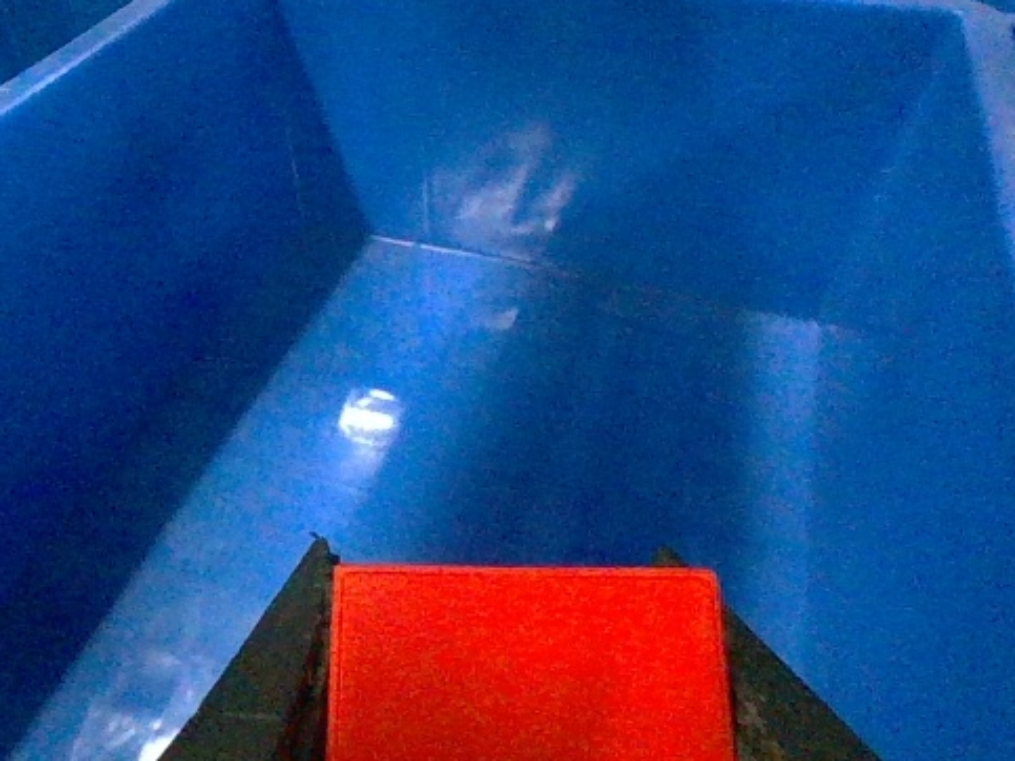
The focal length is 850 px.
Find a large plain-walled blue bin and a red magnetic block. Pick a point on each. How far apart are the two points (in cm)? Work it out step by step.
Large plain-walled blue bin: pixel (406, 255), depth ~ 50.6 cm
Red magnetic block: pixel (528, 713), depth ~ 7.0 cm
Offset across the image ~ 10.3 cm
Depth offset = 50.6 - 7.0 = 43.6 cm
Distance = sqrt(offset across the image**2 + depth offset**2) = sqrt(10.3**2 + 43.6**2) = 44.8 cm
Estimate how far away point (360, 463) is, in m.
0.398
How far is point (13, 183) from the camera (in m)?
0.303
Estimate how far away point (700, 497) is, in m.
0.377
